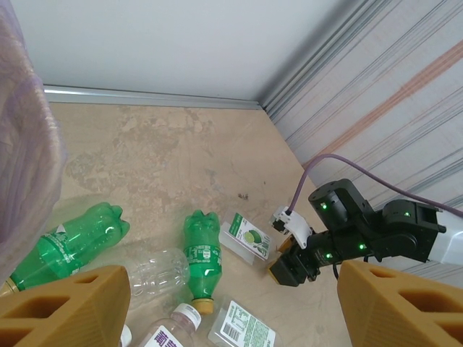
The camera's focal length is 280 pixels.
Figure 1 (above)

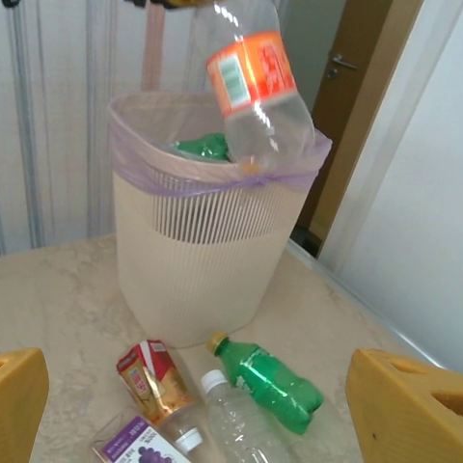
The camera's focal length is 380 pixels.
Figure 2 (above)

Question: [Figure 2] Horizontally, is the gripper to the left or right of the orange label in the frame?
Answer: left

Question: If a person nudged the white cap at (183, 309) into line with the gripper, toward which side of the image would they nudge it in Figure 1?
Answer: right

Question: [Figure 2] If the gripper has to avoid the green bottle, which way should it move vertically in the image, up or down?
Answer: up

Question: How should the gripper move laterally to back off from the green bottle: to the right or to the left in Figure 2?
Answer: left

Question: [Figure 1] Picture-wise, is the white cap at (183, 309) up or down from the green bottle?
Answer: down

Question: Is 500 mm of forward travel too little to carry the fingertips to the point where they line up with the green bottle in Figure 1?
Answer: No.

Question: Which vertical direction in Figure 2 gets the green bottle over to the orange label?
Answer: up

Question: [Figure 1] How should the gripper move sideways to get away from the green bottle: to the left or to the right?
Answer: right

